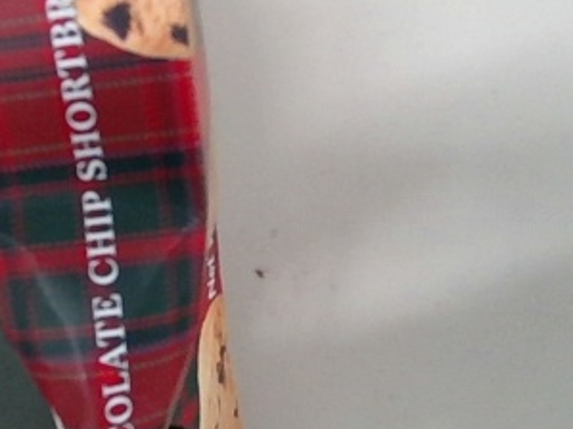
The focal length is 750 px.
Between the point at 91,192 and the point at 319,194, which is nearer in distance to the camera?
the point at 91,192

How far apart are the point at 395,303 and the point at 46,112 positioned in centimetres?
14.8

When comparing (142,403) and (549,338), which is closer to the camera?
(142,403)

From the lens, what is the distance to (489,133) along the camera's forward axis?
0.745ft

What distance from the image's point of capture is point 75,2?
0.104 meters

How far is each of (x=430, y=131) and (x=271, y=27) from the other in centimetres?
5.6

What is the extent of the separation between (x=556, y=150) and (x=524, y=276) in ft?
0.129

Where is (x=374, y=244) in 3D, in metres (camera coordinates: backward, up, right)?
(-0.226, -0.009, 0.025)

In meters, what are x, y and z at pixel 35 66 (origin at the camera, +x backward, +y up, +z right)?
(-0.105, 0.022, -0.037)

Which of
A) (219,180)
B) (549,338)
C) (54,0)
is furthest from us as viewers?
(549,338)

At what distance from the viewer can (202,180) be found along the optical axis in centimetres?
11.6

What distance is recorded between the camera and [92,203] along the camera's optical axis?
0.365ft

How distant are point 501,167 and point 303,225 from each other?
0.061m

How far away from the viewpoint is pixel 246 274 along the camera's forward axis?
0.220m

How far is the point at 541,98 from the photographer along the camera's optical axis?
8.99 inches

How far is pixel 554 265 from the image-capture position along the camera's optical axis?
0.788ft

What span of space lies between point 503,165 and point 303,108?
6.3 centimetres

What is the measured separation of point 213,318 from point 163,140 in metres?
0.071

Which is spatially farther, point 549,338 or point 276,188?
point 549,338

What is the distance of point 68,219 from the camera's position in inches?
4.38

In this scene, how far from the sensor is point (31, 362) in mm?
115

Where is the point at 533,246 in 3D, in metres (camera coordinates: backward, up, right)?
(-0.237, -0.010, 0.074)

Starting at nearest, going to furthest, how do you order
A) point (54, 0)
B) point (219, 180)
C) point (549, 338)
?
1. point (54, 0)
2. point (219, 180)
3. point (549, 338)
